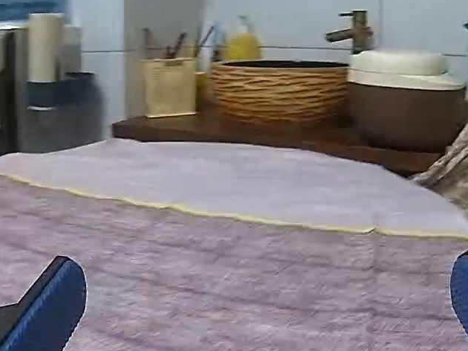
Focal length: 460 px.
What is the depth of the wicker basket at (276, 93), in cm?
97.9
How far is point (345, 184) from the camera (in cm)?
63.0
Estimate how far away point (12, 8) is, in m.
1.014
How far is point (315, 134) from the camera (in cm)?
94.7
